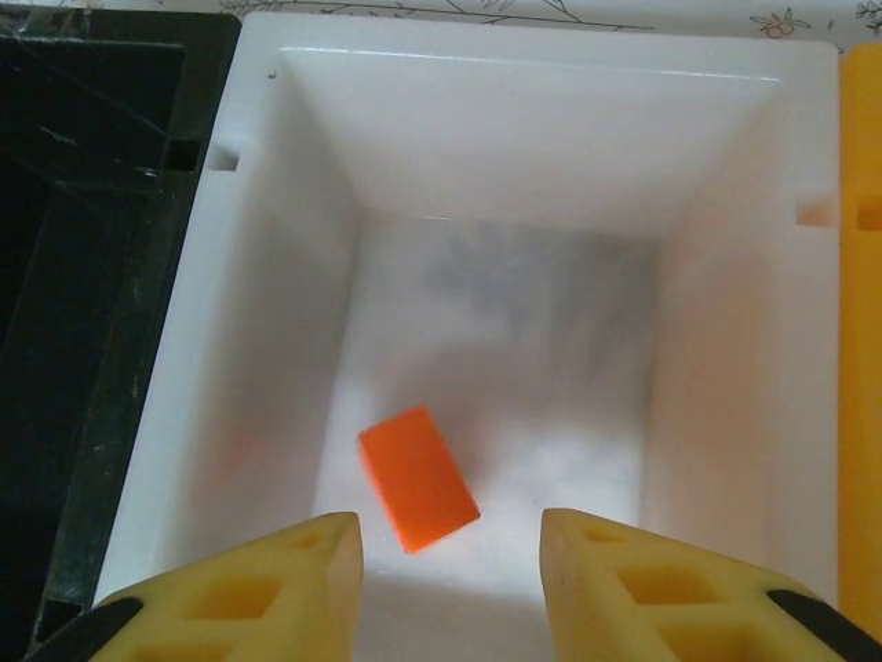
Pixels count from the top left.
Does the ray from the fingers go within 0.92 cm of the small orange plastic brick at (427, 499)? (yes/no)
No.
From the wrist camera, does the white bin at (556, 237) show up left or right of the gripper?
Confirmed: right.
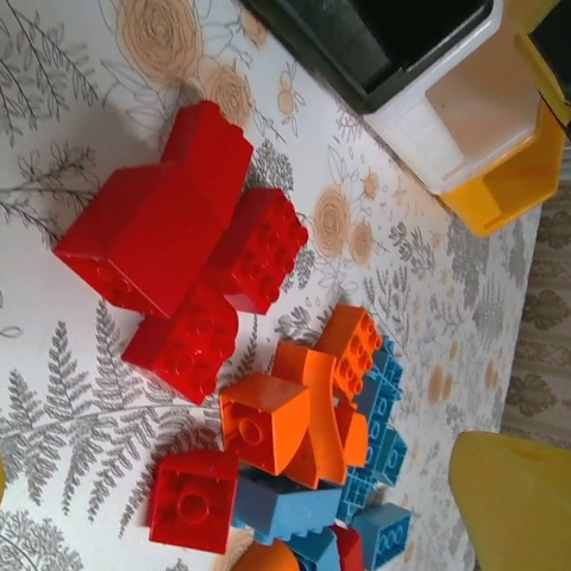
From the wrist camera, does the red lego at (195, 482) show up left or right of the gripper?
Confirmed: left.
